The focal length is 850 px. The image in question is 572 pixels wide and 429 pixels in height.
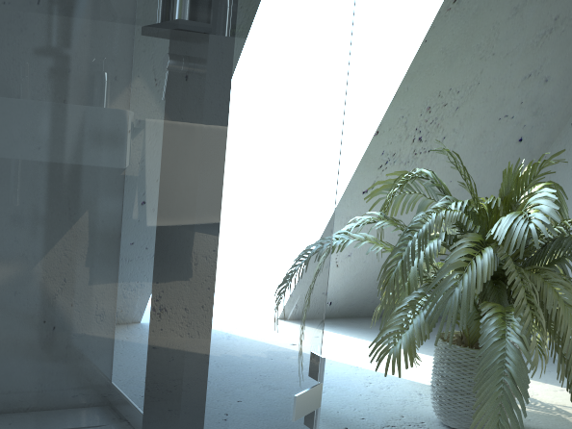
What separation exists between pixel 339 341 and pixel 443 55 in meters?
1.30

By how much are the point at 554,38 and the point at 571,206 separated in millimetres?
760

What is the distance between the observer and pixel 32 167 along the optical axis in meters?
0.84

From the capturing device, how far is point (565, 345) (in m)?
2.23

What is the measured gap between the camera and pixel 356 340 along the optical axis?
3.72 metres

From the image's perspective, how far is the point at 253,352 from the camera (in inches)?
50.6

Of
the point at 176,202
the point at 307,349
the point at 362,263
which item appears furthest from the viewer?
the point at 362,263

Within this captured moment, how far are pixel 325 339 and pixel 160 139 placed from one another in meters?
2.78

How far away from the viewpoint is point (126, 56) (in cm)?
95

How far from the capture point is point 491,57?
328cm

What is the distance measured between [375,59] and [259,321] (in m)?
2.27

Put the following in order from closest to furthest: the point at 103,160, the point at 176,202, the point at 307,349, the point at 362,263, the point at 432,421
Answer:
the point at 103,160 → the point at 176,202 → the point at 307,349 → the point at 432,421 → the point at 362,263

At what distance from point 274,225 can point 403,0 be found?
7.04 feet

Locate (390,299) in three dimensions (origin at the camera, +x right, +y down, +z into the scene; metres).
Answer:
(0.30, 0.25, 2.45)

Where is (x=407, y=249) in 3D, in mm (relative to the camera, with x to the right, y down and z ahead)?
(333, 96, 2318)

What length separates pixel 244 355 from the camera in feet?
4.14

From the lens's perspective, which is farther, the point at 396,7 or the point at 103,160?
the point at 396,7

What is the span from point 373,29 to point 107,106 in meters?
2.61

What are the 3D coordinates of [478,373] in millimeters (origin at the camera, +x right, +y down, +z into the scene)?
(479, 397, 2089)

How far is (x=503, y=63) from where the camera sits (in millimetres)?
3319

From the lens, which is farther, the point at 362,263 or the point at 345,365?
the point at 362,263

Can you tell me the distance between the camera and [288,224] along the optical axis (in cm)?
134

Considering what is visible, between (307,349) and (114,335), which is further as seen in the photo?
(307,349)
